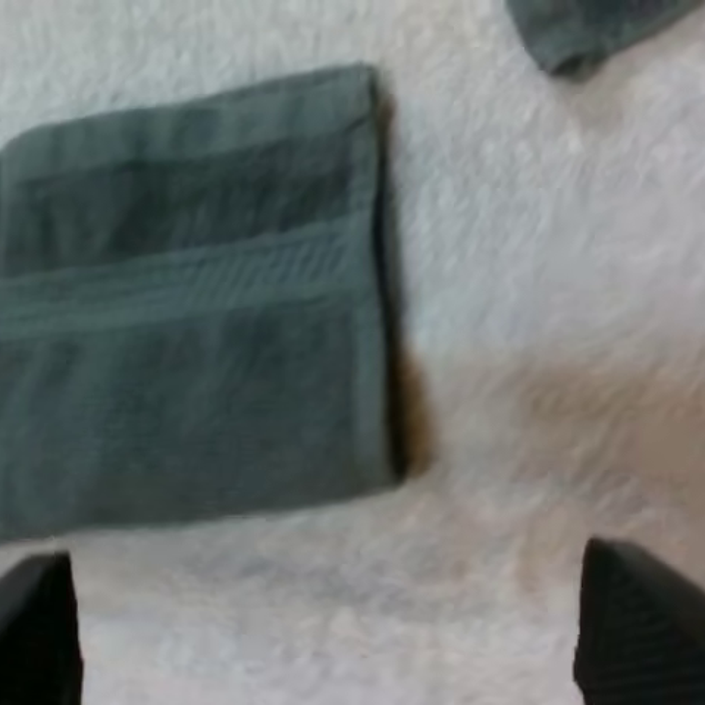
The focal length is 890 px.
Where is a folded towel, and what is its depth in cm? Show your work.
Pixel: (119, 381)
Opposite edges: (67, 123), (112, 525)
Size in the image = sqrt((112 - 67)**2 + (525 - 123)**2) = 405 px
True size ~ 14.6 cm
Distance = focal length * true size / size in the image = 890 * 14.6 / 405 = 32.1 cm
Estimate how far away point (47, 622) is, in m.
0.10
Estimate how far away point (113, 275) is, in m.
0.32
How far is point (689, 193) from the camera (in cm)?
24.7
